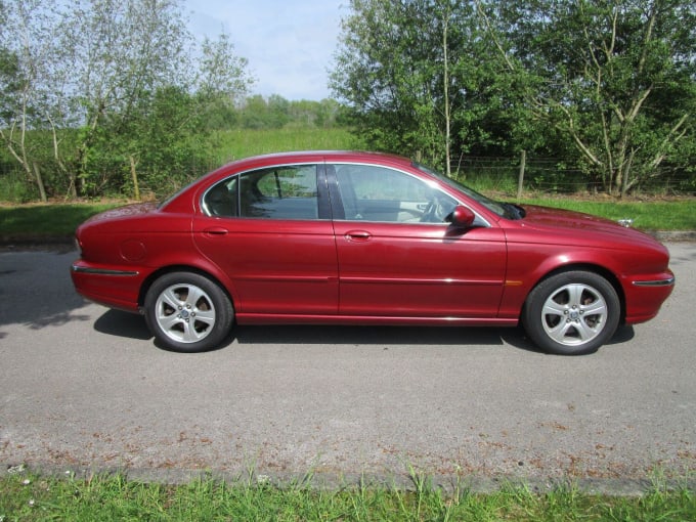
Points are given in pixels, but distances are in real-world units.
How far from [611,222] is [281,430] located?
10.8 feet

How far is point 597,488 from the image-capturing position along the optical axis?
2441 millimetres

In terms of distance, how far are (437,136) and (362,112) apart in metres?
2.15

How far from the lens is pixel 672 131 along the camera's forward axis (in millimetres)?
11758

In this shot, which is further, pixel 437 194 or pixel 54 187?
pixel 54 187

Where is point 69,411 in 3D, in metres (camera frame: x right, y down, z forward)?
(-1.77, 0.96, 3.23)

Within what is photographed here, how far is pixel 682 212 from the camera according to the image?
9.95 m

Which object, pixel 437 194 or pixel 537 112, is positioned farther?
pixel 537 112

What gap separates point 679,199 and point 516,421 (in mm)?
11586

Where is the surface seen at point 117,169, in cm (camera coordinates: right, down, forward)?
(-572, -227, 1259)

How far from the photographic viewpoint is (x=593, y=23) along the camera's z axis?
454 inches

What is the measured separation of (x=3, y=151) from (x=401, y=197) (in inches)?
481

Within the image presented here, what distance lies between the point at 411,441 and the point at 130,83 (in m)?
12.2

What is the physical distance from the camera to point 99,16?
1182 centimetres

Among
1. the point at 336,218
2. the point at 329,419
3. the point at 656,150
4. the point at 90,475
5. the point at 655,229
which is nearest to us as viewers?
the point at 90,475

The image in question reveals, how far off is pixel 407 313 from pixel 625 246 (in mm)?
1738

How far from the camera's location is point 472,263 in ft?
12.6

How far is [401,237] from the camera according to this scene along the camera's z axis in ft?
12.6

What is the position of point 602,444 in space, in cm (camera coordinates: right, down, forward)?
(142, 102, 284)

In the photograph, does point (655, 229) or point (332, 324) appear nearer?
point (332, 324)

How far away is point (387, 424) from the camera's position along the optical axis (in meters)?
3.05

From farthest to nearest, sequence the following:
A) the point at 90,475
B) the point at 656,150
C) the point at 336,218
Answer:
the point at 656,150 → the point at 336,218 → the point at 90,475

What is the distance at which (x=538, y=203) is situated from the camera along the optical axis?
11188mm
